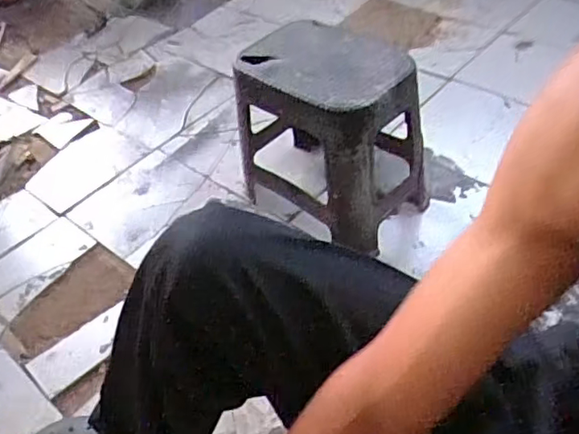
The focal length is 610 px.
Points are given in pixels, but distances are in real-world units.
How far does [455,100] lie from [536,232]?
1.147 meters

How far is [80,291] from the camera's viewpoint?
111.6 centimetres

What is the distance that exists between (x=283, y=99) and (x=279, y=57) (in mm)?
88

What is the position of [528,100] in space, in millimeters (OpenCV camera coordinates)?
(561, -274, 1440)

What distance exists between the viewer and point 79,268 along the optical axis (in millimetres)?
1146

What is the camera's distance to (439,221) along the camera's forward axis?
44.72 inches

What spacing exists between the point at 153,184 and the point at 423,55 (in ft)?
2.391

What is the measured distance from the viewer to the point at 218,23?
1.826 metres

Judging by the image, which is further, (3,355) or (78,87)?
(78,87)

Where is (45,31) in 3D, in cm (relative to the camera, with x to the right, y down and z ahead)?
(-74.7, -56.7, 188.0)

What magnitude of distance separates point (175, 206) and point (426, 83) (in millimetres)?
637

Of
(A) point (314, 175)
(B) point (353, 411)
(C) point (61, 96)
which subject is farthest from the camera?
(C) point (61, 96)

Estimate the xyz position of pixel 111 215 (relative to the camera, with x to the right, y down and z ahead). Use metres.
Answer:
(-0.355, -0.002, 1.223)

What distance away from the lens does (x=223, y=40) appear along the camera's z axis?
172.9 centimetres

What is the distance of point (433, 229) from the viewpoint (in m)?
1.129

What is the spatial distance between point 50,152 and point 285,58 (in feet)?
2.246

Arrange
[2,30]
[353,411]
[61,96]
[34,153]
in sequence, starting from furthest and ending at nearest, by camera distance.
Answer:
1. [2,30]
2. [61,96]
3. [34,153]
4. [353,411]

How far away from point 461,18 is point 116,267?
111.3 cm

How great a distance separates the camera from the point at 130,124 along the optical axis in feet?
4.686

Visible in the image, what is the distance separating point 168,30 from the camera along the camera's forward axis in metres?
1.779

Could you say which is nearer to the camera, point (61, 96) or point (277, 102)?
point (277, 102)

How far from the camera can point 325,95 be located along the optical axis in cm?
93.7
